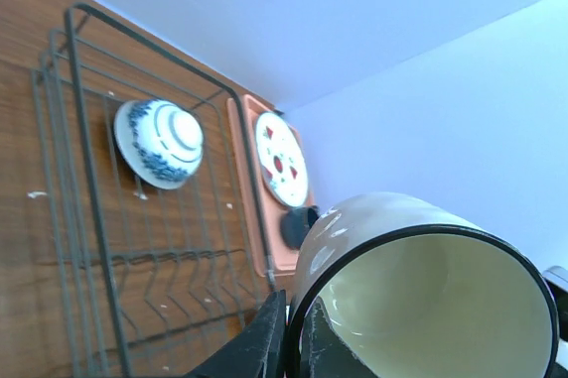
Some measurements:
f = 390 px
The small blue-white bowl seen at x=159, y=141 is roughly 4 in across.
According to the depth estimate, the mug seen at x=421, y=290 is 7 in from the camera.
